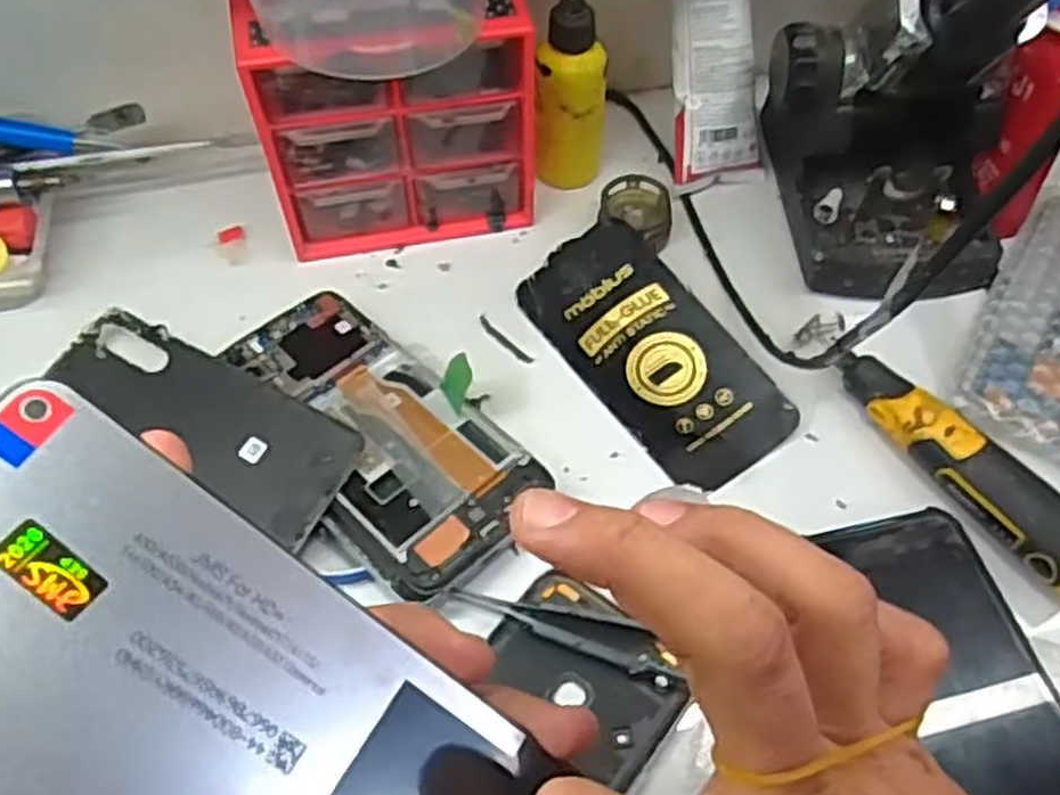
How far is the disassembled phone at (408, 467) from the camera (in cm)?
39.2
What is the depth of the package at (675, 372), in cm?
43.7
